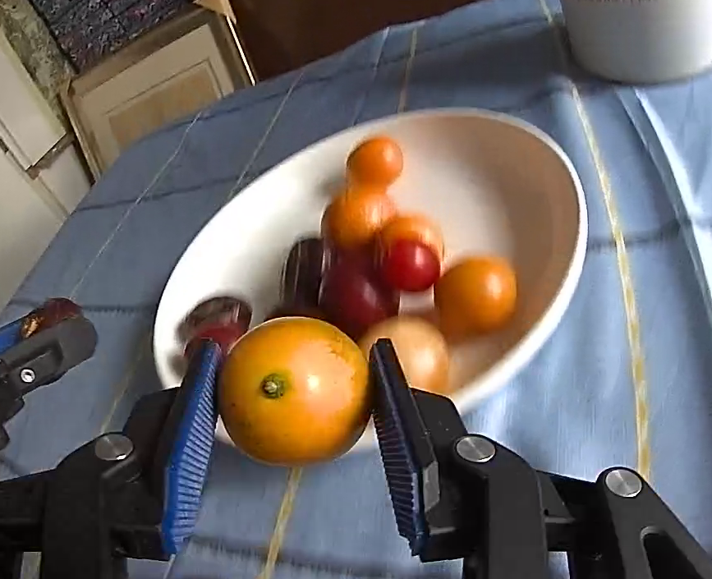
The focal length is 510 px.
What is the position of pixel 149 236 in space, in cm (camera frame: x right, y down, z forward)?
(-20.3, -4.9, 46.8)

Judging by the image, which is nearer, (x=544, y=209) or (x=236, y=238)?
(x=544, y=209)

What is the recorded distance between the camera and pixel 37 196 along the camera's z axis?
50.63 inches

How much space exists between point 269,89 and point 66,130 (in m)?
1.150

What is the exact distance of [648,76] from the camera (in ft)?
1.026

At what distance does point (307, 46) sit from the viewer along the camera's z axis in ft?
3.740

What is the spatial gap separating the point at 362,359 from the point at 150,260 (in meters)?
0.376

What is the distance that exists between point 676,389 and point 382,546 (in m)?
0.138

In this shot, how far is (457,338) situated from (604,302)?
7.6 centimetres

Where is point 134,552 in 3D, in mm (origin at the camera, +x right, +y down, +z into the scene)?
(-31, 40, 63)

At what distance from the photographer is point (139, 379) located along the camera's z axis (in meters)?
0.327

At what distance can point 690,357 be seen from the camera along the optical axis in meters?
0.187

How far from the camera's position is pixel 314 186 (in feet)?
1.233

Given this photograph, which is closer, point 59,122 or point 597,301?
point 597,301

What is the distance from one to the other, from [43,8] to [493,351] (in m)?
1.705

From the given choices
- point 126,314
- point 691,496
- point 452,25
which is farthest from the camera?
point 452,25

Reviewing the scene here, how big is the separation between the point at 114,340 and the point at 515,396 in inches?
11.95

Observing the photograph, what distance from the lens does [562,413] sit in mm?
201

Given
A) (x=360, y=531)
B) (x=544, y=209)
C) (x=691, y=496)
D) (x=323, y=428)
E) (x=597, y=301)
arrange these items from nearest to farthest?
(x=323, y=428) < (x=691, y=496) < (x=360, y=531) < (x=597, y=301) < (x=544, y=209)

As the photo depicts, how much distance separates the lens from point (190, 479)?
0.080 metres

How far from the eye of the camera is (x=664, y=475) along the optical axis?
0.162 meters

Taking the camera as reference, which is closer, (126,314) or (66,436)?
(66,436)

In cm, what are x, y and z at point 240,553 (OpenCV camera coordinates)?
(-5.0, 12.6, 21.2)
